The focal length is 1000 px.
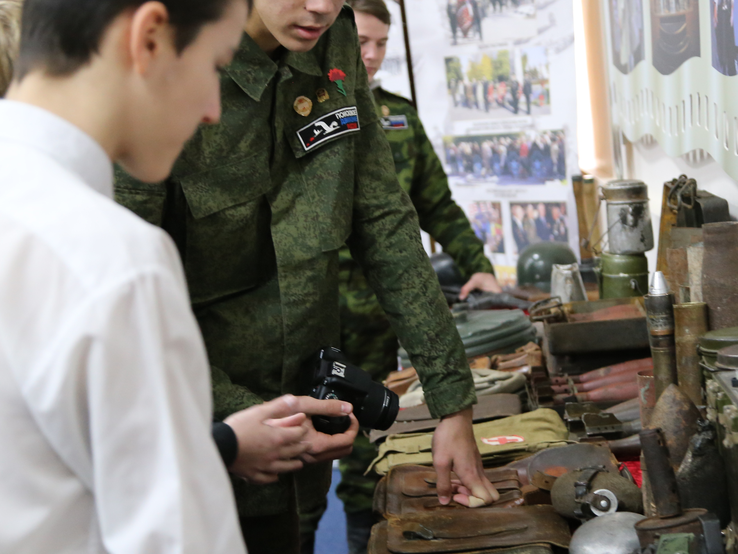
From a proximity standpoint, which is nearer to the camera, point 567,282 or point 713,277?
point 713,277

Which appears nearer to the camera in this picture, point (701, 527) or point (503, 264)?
point (701, 527)

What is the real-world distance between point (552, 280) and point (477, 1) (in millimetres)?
2034

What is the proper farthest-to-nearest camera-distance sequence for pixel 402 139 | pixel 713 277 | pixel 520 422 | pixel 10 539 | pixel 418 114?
pixel 418 114
pixel 402 139
pixel 520 422
pixel 713 277
pixel 10 539

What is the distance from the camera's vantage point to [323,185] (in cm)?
189

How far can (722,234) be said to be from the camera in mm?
1897

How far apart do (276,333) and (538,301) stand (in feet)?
4.78

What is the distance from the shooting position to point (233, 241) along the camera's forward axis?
1.84 metres

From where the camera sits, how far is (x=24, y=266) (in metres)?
0.84

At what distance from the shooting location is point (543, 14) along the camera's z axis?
15.0 feet

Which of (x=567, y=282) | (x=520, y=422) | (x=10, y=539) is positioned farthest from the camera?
(x=567, y=282)

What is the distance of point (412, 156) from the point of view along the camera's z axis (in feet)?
12.2

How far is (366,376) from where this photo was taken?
6.21 ft

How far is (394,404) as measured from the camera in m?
1.84

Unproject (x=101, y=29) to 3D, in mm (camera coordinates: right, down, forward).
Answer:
(-236, -218, 885)

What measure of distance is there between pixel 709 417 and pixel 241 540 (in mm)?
875

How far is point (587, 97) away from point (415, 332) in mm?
3391

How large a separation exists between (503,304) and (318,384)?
1.85 metres

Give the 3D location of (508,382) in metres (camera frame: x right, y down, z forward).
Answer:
(0.38, 0.29, 2.75)

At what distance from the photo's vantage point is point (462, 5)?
4.82m

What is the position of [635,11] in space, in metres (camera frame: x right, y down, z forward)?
(0.94, -0.94, 3.47)

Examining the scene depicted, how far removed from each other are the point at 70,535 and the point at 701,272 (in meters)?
1.39

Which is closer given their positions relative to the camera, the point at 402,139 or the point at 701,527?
the point at 701,527
